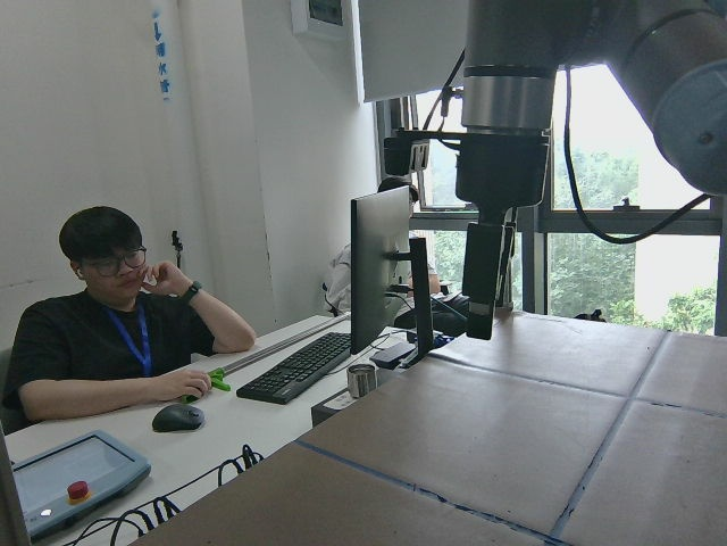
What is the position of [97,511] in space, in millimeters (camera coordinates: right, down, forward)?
(-420, 370, 828)

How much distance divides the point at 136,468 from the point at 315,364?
534 millimetres

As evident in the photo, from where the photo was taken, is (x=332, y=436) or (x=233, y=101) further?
(x=233, y=101)

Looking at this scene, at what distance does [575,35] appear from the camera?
1.227ft

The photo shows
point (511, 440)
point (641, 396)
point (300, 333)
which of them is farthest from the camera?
point (300, 333)

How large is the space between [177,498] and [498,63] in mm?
802

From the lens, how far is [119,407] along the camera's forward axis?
121.2 centimetres

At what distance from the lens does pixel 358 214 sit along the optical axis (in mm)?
1044

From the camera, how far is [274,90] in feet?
7.708

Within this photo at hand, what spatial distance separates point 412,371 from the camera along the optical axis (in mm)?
1060

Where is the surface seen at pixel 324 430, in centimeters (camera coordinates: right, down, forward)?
(-6.4, 24.7, 84.7)

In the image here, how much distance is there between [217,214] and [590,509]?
2.183 m

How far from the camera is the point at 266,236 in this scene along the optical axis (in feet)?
7.738

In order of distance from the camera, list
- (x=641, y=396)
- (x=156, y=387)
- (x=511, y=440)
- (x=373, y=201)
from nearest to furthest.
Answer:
(x=511, y=440)
(x=641, y=396)
(x=373, y=201)
(x=156, y=387)

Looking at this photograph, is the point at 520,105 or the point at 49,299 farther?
the point at 49,299

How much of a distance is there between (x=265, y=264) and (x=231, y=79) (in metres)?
0.815

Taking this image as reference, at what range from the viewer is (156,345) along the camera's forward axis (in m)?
1.445

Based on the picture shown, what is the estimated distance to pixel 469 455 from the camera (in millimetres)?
749

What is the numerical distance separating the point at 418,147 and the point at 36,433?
1083 millimetres

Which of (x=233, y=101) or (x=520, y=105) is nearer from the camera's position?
(x=520, y=105)

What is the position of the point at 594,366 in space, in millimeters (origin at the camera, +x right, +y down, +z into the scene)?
(447, 176, 1025)

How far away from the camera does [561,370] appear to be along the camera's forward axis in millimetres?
1017

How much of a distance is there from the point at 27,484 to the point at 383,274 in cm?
77.6
